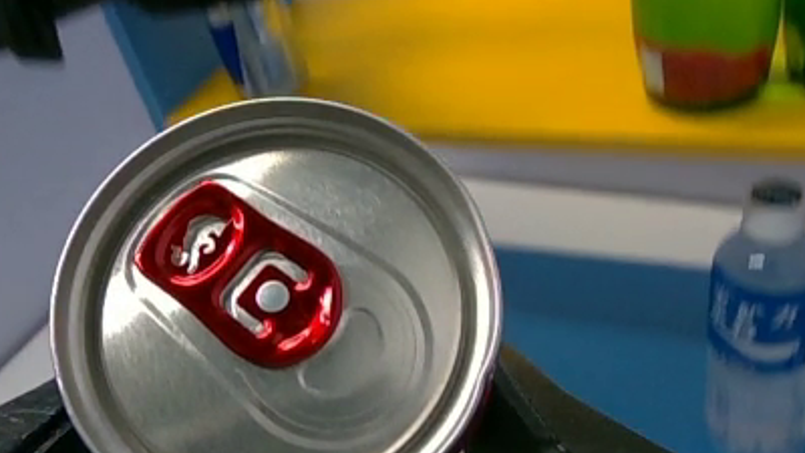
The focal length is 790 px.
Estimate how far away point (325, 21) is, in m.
0.62
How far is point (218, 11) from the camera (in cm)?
49.4
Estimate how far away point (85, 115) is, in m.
0.89
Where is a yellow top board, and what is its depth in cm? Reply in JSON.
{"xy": [518, 63], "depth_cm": 48.7}
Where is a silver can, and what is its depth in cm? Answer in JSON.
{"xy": [276, 317], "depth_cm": 8.8}
